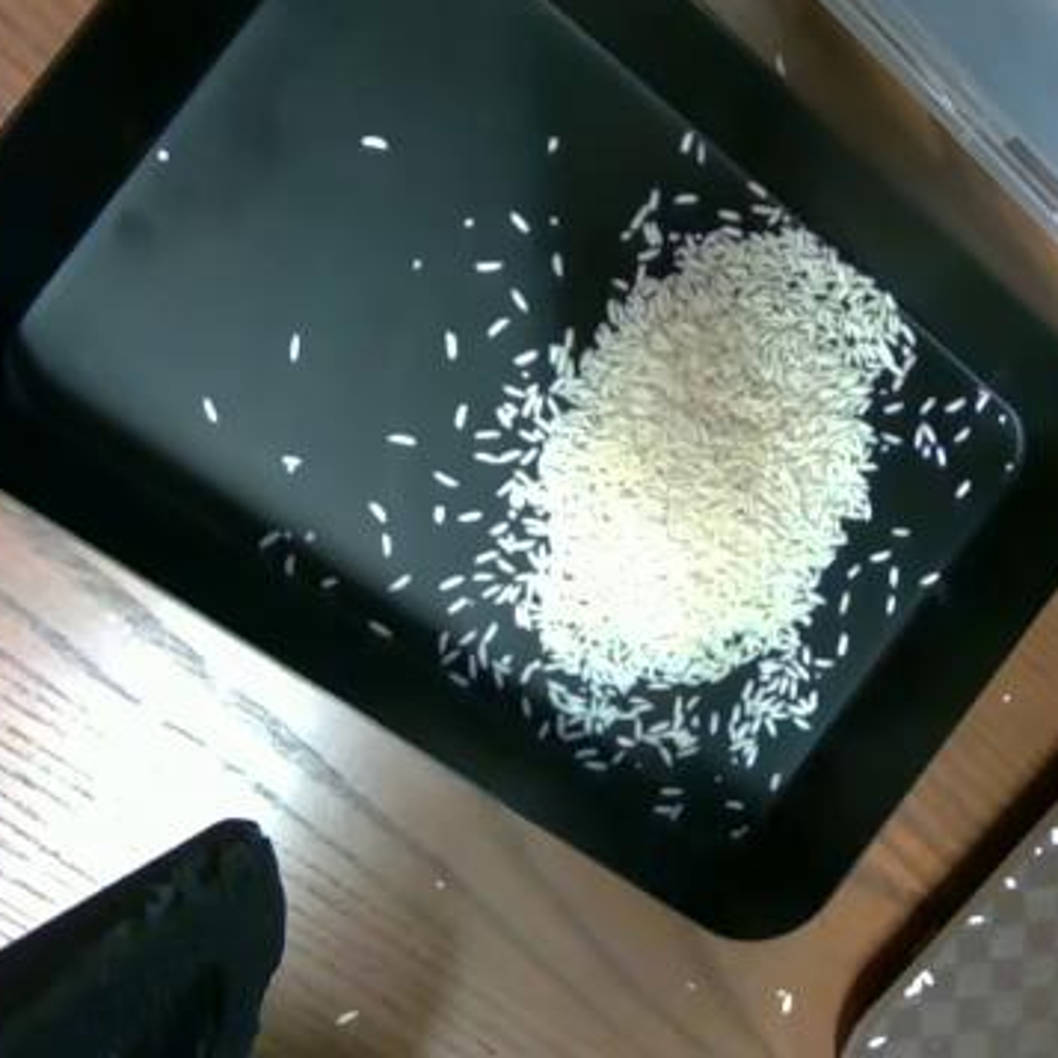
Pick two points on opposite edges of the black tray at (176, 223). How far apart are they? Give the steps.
Actual span ≈ 27.7 cm
Opposite edges: (58, 64), (1003, 655)
Apparent span = √((1003 - 58)² + (655 - 64)²) = 1115 px
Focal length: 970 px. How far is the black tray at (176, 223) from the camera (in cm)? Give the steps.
Distance = focal length × actual span / apparent span = 970 × 27.7 / 1115 = 24.1 cm
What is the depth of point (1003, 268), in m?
0.30
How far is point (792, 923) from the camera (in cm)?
26.9
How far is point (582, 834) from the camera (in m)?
0.27
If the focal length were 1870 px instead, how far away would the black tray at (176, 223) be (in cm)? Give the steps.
Distance = focal length × actual span / apparent span = 1870 × 27.7 / 1115 = 46.5 cm
